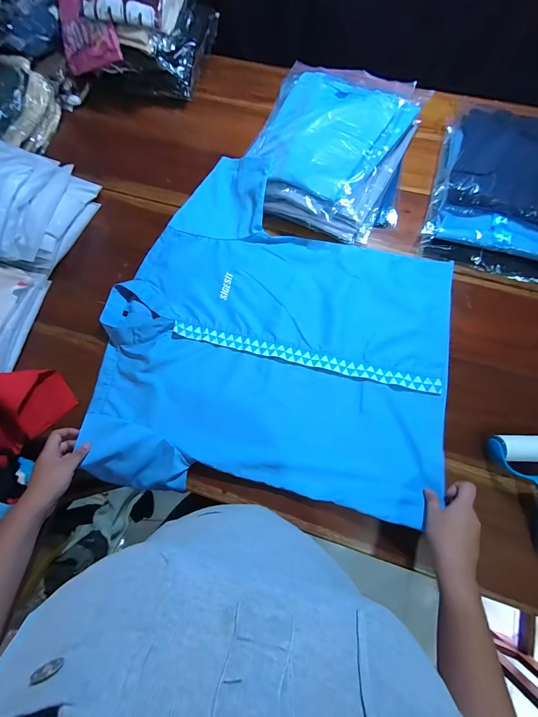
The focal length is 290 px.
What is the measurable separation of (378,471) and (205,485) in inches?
12.13

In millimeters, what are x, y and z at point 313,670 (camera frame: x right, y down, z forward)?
(27, 190, 177)

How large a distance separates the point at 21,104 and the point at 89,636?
40.28 inches

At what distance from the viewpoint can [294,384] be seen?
569 mm

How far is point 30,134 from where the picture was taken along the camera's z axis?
0.711m

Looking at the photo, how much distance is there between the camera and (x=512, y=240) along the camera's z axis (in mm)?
582

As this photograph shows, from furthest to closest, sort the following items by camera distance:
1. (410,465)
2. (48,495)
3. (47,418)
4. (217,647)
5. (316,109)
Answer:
(316,109)
(47,418)
(410,465)
(48,495)
(217,647)

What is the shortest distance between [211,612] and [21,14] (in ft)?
3.784

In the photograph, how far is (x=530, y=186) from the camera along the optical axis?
23.26 inches

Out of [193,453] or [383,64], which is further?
[383,64]

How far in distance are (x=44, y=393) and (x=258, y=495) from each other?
46.7 centimetres

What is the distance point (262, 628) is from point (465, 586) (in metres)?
0.319

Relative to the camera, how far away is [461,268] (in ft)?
2.038

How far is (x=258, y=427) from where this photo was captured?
1.792 feet

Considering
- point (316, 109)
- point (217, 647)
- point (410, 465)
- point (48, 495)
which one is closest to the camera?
point (217, 647)

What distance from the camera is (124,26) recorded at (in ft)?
2.136

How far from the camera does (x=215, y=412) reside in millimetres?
553

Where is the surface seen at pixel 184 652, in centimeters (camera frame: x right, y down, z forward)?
(-5.0, 17.2, 17.0)

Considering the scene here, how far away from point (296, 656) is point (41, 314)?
0.732 metres

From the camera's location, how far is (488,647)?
331 mm

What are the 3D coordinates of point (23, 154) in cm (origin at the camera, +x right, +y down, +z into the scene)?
(-49.3, -40.9, 58.4)

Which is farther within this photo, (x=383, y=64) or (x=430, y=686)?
(x=383, y=64)

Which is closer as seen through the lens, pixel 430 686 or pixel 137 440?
pixel 430 686
